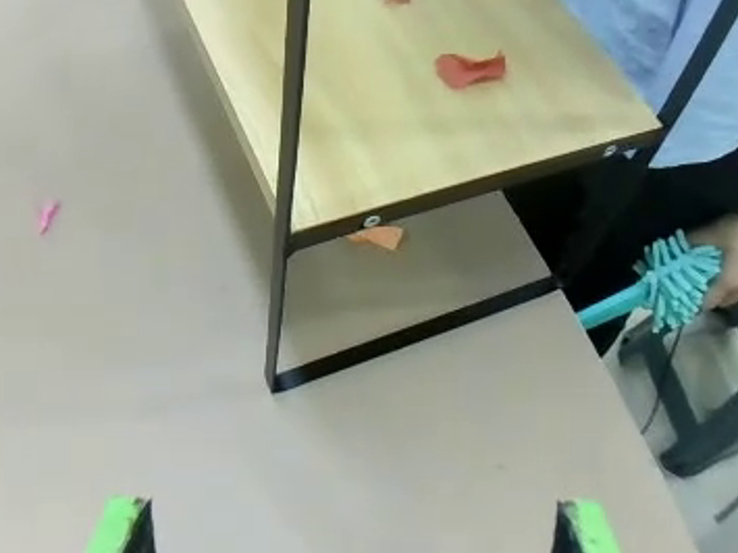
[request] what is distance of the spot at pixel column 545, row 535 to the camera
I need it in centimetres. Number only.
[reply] 40.8
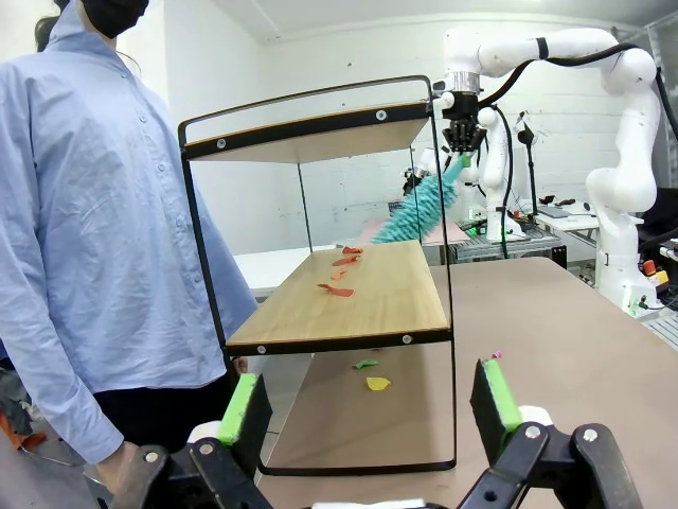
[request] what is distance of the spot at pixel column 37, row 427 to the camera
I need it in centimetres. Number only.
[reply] 163.4
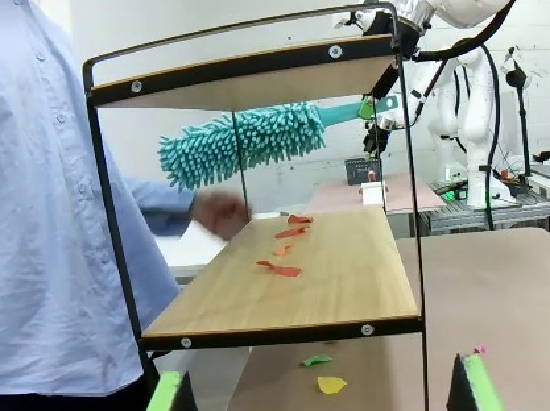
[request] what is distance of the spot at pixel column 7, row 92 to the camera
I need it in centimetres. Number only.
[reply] 44.8
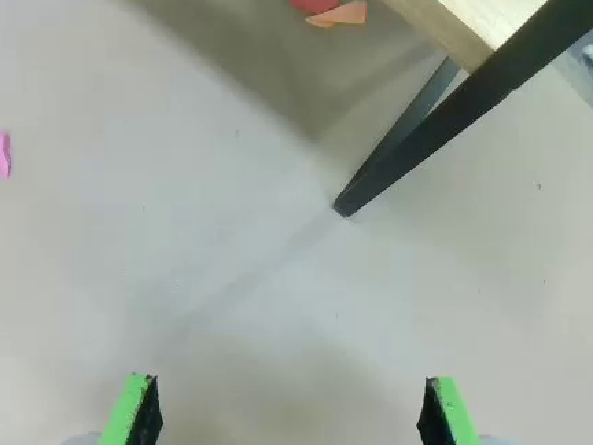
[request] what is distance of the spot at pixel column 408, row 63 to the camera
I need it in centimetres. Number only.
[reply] 29.9
